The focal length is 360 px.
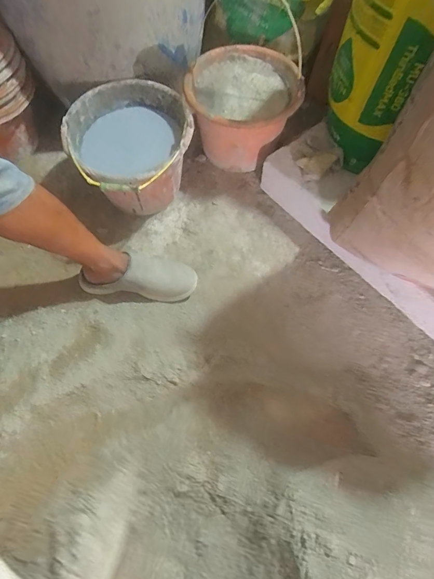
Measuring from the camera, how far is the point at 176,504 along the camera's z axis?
593mm

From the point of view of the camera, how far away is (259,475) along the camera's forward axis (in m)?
0.581

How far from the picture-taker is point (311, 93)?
107.4 cm

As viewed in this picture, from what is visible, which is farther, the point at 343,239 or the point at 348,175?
the point at 348,175

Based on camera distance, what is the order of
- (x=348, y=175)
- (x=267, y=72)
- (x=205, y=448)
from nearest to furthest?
(x=205, y=448) → (x=348, y=175) → (x=267, y=72)

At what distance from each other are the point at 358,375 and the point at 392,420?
0.319 ft

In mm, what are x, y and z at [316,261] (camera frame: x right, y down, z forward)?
(229, -64, 818)

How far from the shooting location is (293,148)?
2.718 feet

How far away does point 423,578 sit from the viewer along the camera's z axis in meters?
0.490

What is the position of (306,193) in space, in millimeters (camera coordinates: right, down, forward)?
(197, -212, 782)

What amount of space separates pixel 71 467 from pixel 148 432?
0.412ft

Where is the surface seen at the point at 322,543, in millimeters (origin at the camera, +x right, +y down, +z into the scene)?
(141, 340, 475)

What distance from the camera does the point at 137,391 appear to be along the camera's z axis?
2.114ft

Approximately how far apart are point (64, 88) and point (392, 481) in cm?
108.0

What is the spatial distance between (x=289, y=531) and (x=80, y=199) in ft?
2.854

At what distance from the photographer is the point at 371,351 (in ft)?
2.389

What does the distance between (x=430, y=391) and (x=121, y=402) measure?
58.7 cm

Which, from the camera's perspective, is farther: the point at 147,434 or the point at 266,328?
the point at 266,328

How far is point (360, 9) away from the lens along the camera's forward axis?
2.028 feet

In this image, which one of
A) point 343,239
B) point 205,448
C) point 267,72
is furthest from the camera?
point 267,72

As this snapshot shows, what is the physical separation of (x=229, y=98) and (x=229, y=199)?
0.755ft

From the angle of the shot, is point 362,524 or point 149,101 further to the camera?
point 149,101

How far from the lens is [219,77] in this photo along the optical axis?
858mm
